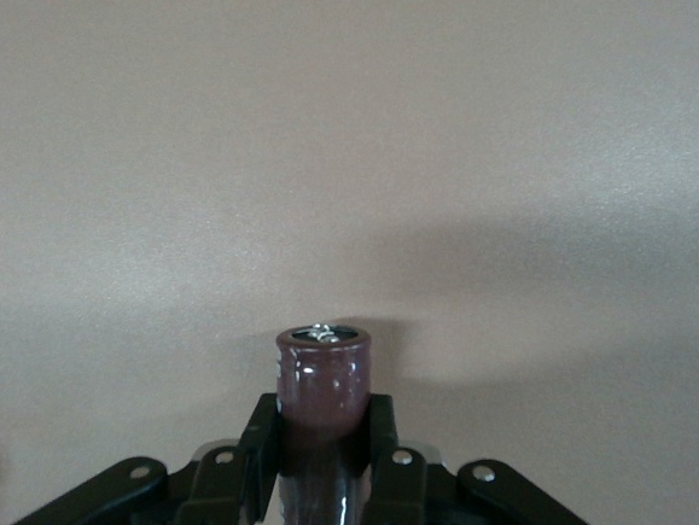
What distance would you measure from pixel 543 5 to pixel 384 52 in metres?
0.062

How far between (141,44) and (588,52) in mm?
174

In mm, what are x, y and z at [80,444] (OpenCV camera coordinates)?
(-110, 75, 191)

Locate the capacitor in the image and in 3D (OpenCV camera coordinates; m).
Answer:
(322,430), at (-0.007, 0.047, 0.130)

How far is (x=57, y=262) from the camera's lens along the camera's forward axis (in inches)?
7.50

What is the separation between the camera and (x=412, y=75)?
0.178 metres

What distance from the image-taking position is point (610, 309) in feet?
0.570

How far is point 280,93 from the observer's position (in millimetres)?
182

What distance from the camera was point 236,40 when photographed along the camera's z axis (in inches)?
7.23

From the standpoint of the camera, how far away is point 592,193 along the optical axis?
0.174m

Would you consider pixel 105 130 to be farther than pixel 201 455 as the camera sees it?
Yes

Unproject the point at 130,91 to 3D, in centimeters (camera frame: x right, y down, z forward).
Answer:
(-8.8, -6.9, 18.7)

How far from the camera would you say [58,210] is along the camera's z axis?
190mm

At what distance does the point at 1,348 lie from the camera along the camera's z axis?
19.3cm

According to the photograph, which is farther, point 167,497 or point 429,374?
point 429,374

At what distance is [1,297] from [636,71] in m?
0.266

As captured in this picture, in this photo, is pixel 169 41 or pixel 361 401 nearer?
pixel 361 401

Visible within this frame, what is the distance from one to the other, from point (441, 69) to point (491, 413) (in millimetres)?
133
